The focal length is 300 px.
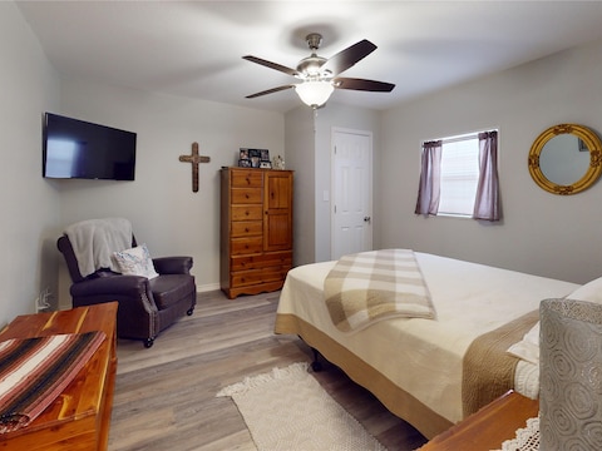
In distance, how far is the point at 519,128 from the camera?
3096mm

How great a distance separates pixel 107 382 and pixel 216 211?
107 inches

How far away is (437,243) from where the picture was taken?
3.93 meters

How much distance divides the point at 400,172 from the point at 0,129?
4.16 meters

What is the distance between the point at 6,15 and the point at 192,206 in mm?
2447

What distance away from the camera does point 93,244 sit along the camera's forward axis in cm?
264

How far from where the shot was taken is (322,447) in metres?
1.51

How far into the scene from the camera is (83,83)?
10.4 feet

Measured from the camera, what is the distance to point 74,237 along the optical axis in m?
2.56

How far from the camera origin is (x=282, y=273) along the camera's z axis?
13.8 feet

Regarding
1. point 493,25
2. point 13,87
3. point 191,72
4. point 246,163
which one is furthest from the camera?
point 246,163

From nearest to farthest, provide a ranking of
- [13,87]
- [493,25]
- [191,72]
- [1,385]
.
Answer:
[1,385] < [13,87] < [493,25] < [191,72]

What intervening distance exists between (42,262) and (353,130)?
3913 mm

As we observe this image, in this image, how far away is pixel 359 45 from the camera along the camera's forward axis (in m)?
1.88

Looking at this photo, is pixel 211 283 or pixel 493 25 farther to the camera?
pixel 211 283

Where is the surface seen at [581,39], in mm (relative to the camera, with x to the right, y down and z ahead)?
(2307, -1540, 2562)

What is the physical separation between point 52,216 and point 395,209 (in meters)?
4.18

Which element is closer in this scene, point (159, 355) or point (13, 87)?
point (13, 87)

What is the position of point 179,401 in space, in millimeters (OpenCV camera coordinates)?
(-773, 1116, 1841)

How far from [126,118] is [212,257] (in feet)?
6.68

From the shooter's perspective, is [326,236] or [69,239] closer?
[69,239]

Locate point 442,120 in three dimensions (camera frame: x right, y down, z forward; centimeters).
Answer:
(175, -131, 379)

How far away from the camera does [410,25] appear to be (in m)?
2.30
